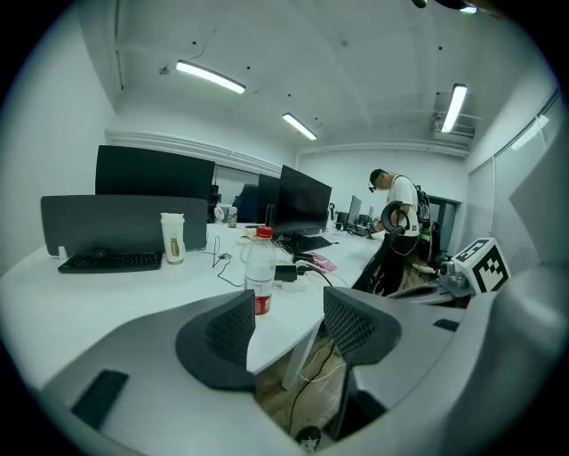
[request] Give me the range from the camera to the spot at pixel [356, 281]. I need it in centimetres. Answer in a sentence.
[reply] Relative to the camera, the spot at pixel [356, 281] sits at a depth of 65.3 centimetres.
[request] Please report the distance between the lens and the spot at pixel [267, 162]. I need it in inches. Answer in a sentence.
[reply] The estimated depth of the spot at pixel [267, 162] from the camera is 137.8 inches.
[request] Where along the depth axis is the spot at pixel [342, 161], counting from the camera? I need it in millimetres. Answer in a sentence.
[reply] The spot at pixel [342, 161] lies at roughly 3420 millimetres from the camera.
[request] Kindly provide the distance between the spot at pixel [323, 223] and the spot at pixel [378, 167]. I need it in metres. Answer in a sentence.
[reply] Measured point to point, the spot at pixel [323, 223] and the spot at pixel [378, 167] are 2.987 metres apart.
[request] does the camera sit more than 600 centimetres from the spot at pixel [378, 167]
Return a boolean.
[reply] false
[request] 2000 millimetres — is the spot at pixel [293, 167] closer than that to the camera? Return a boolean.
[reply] false
